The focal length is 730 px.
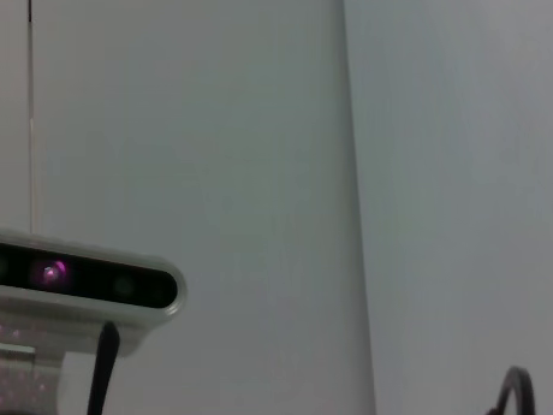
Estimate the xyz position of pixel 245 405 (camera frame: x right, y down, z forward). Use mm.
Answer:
(-33, 211, 780)

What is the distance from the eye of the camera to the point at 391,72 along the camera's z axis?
80.8 cm

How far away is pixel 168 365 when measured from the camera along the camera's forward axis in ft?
2.47

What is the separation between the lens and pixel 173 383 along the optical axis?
0.75m

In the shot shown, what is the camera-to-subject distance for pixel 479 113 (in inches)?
26.72

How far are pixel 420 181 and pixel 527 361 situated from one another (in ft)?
0.71

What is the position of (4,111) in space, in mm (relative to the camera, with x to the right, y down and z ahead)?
(-267, -94, 712)

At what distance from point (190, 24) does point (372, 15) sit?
8.27 inches

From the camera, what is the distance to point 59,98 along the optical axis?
73.2cm

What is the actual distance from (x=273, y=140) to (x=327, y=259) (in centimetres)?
14.9

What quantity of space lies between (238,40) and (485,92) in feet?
0.92

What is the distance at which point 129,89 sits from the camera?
29.88 inches

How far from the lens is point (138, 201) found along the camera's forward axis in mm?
754

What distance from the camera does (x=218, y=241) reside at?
78.3 cm

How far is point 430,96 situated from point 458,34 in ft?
0.23

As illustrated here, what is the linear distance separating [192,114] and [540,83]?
35.4cm

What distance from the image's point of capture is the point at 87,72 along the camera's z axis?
744 millimetres

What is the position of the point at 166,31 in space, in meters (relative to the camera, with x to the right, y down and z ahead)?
(-0.118, -0.188, 0.776)
